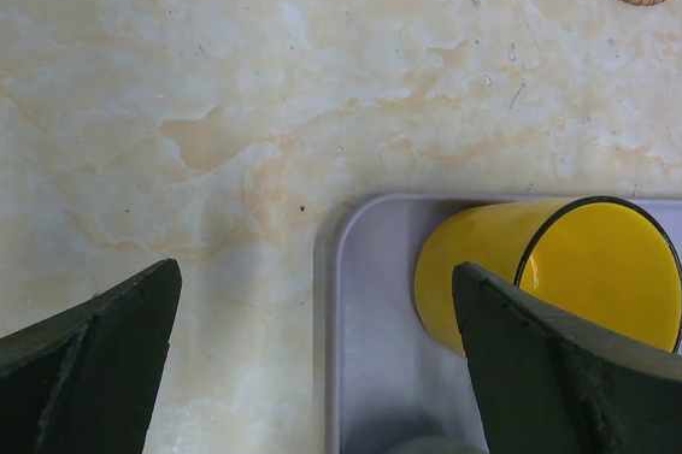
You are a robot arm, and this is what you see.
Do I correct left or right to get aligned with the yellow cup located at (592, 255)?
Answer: right
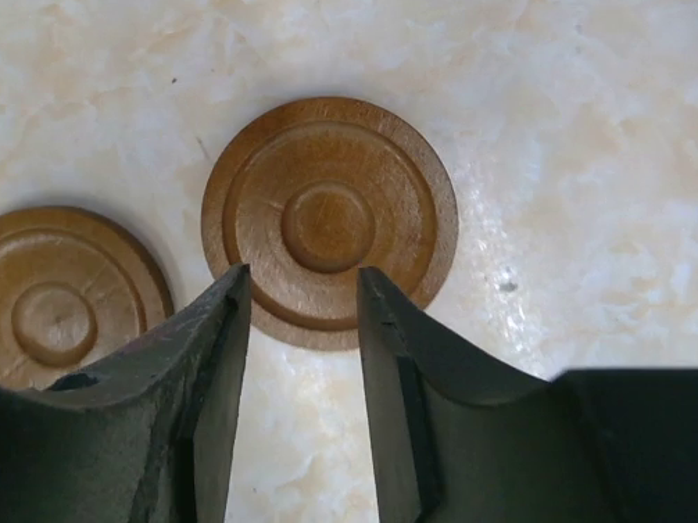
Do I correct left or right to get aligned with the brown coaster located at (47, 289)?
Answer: left
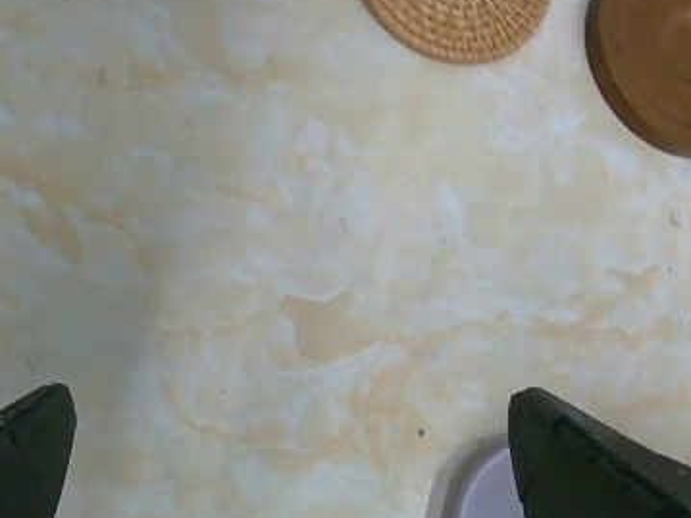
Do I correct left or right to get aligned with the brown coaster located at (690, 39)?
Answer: right
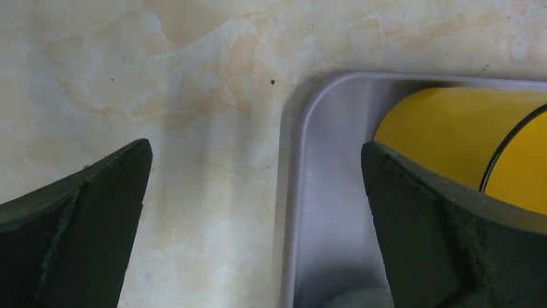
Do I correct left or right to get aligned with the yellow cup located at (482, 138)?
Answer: right
